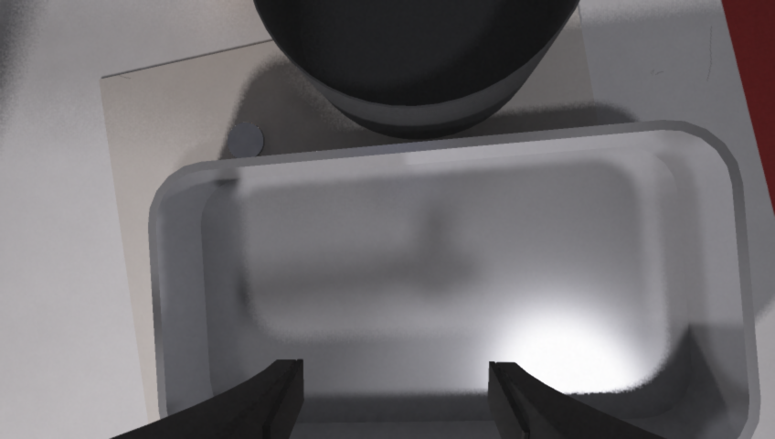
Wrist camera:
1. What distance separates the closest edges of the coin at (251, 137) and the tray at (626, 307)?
around 8 mm
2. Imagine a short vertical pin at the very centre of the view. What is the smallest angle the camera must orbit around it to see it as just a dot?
around 7 degrees
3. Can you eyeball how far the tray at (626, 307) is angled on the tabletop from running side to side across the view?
around 4 degrees
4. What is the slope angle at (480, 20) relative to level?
around 0 degrees
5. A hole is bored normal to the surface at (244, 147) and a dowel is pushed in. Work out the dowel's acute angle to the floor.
around 90 degrees
